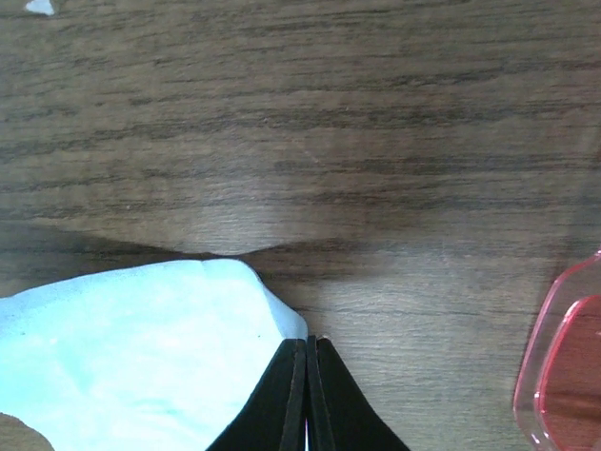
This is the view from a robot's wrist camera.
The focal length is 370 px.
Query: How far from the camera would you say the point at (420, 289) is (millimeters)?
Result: 114
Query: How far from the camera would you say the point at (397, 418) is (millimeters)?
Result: 134
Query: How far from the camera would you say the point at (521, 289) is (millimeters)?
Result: 110
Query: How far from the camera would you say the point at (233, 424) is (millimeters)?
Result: 56
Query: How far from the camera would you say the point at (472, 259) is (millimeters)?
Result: 109
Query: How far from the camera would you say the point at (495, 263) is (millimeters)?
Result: 108
